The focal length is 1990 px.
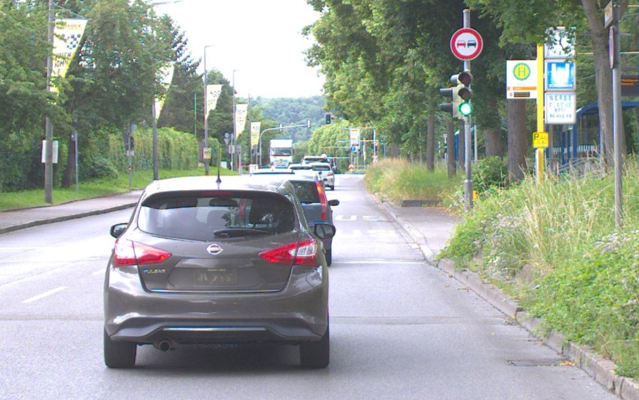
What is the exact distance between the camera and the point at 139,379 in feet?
49.4

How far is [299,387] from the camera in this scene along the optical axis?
47.9 ft

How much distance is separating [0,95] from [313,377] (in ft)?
147

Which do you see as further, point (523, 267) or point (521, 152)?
point (521, 152)

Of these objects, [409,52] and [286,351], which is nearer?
[286,351]

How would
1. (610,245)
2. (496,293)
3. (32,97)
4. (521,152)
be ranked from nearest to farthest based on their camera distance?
(610,245) → (496,293) → (521,152) → (32,97)

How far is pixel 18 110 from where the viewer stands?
6900 centimetres

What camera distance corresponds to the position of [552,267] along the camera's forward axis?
22810 mm

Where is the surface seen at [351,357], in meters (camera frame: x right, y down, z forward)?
(0.27, 1.32, 16.89)

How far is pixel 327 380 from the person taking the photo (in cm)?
1510

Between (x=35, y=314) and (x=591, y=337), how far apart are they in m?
7.51

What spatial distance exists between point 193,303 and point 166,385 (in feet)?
2.07

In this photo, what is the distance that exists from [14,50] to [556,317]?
138 ft

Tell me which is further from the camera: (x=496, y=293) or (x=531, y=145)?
(x=531, y=145)

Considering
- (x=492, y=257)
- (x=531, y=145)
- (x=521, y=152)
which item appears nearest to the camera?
(x=492, y=257)

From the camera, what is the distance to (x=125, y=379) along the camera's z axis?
15.1 m

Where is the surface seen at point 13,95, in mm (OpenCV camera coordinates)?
(-9069, -3068, 59203)

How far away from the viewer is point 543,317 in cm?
1976

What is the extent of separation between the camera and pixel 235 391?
14242 mm

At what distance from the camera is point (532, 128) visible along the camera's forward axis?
180 feet

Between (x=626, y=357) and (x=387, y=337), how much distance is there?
433cm

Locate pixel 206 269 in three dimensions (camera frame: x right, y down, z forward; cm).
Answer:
(-83, 51, 1463)

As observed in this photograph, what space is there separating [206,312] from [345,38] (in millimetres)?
48317
